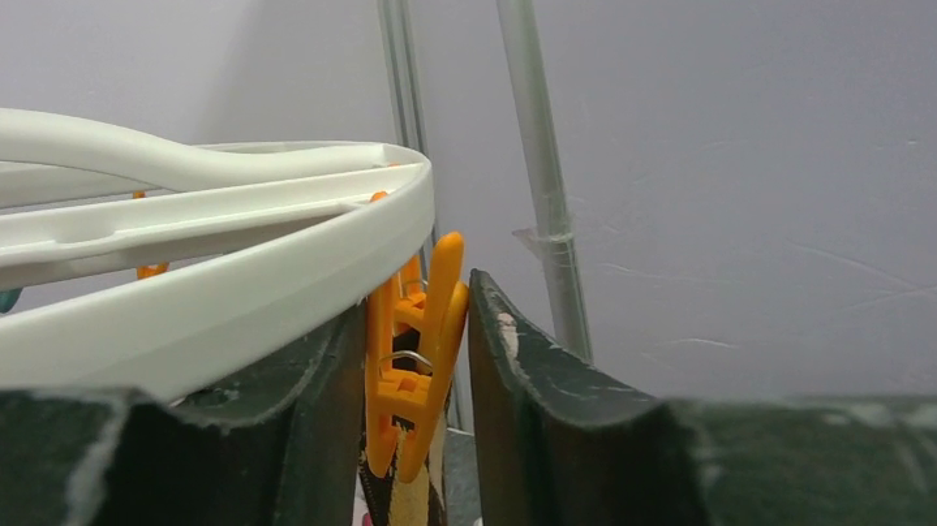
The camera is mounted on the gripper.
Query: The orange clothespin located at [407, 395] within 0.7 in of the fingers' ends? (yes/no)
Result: no
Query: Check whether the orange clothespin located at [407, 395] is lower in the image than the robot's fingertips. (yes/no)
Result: yes
